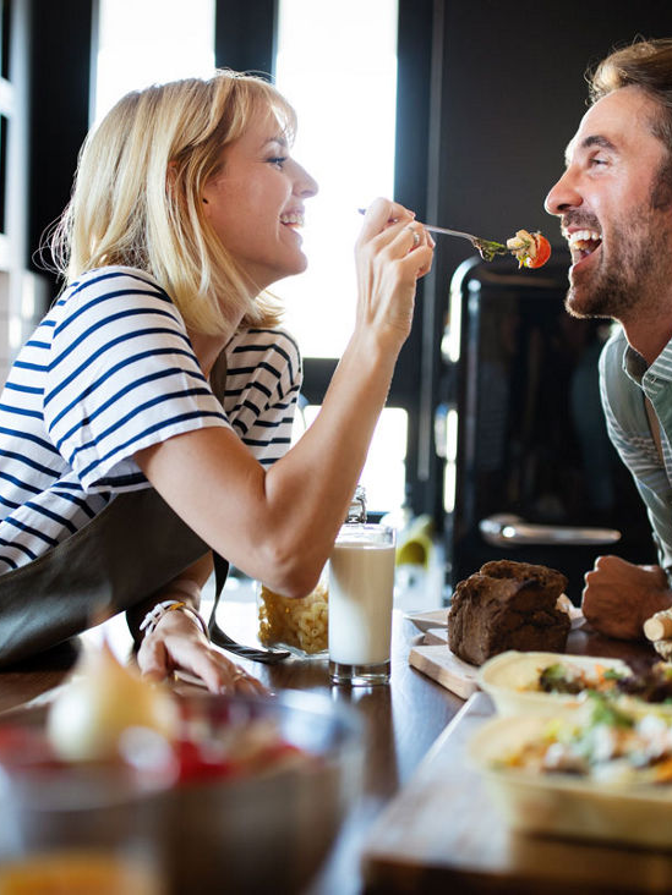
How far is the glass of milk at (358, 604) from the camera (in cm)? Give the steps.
Edges: (363, 523), (358, 686)
Actual span ≈ 17.2 cm
Span in pixels = √((363 - 358)² + (686 - 523)²) = 163 px
Focal length ≈ 1180 px
Distance = focal length · actual span / span in pixels = 1180 · 17.2 / 163 = 124.5 cm
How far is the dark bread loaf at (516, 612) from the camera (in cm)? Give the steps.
Edges: (448, 615), (570, 616)
Actual span ≈ 13.2 cm
Span in pixels = √((570 - 448)² + (616 - 615)²) = 122 px
Distance = focal length · actual span / span in pixels = 1180 · 13.2 / 122 = 127.7 cm
